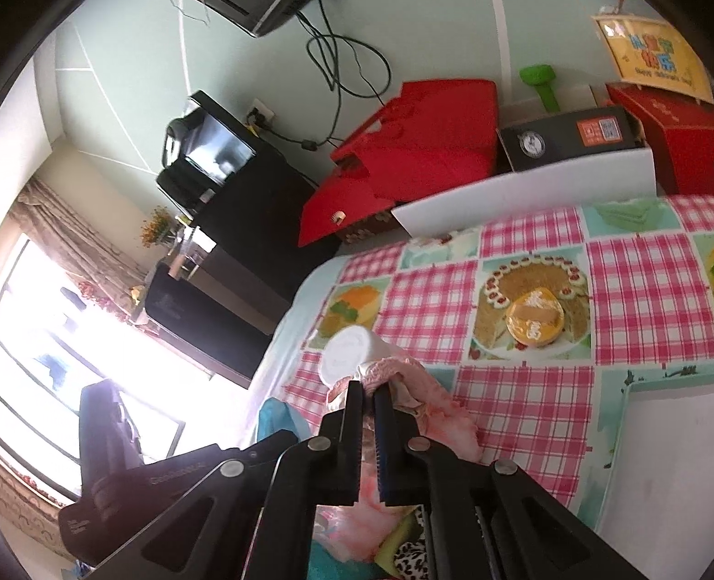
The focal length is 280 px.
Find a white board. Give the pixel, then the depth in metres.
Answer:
(524, 198), 0.301 metres

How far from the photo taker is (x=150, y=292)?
1.813 feet

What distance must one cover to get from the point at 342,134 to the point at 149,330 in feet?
6.809

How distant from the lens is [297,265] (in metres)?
0.727

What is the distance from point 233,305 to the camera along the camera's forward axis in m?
0.910

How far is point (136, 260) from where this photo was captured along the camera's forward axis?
1645 millimetres

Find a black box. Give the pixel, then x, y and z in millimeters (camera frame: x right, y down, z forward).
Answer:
[565, 139], at (238, -183, 224)

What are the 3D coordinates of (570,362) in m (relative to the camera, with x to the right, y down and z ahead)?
(0.163, 0.052, 0.164)

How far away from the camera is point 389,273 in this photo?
392 millimetres

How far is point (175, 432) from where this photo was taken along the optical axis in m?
1.793

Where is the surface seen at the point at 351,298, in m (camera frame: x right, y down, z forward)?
(-0.008, 0.013, 0.418)

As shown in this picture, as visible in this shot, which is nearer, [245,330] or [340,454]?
[340,454]

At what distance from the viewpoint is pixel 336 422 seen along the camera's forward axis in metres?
0.090

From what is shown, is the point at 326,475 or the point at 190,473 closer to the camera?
the point at 326,475

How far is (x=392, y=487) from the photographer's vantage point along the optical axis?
2.33 inches

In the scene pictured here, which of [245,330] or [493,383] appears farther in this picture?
[245,330]

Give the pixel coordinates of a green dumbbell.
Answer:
(542,84)

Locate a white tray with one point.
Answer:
[670, 450]

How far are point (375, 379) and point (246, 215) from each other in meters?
0.645

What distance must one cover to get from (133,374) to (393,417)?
244.7 cm

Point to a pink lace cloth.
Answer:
[396,372]

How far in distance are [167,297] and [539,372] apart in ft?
2.426
